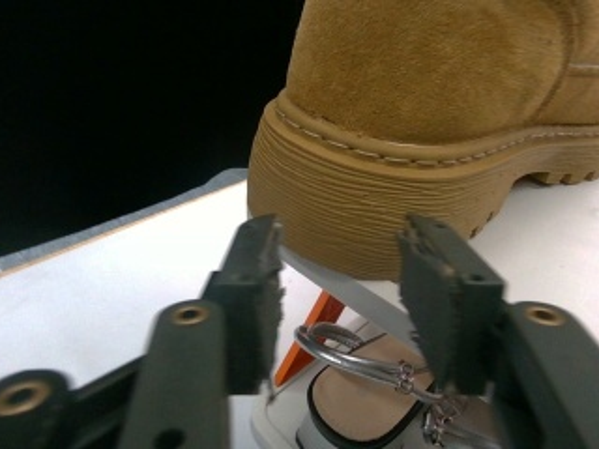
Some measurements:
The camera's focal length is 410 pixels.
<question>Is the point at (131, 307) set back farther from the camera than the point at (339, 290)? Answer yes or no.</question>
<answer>yes</answer>
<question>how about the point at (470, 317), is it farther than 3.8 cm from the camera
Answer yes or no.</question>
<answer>yes</answer>
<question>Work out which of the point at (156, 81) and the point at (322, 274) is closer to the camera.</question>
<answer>Of the point at (156, 81) and the point at (322, 274), nearest the camera position is the point at (322, 274).</answer>
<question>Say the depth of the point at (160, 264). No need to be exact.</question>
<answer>The image puts the point at (160, 264) at a depth of 40 cm.</answer>
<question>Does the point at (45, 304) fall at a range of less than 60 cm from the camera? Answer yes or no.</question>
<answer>yes</answer>
